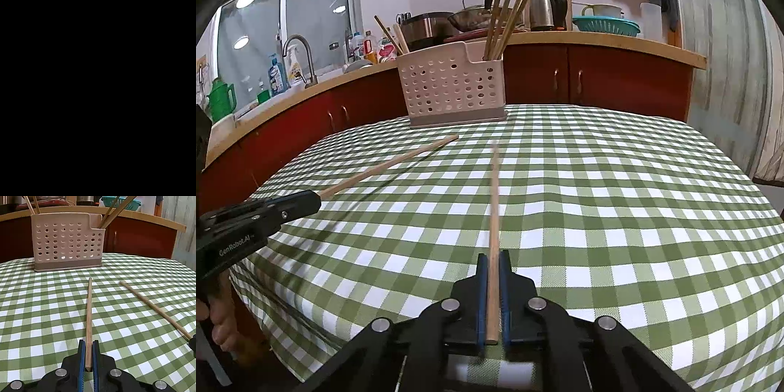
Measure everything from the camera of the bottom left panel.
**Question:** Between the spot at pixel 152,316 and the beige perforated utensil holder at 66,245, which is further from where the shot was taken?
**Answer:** The beige perforated utensil holder at 66,245 is deeper.

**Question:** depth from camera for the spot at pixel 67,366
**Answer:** The camera is 8.4 centimeters from the spot at pixel 67,366.

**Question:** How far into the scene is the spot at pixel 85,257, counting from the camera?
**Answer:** Approximately 36.5 centimeters.

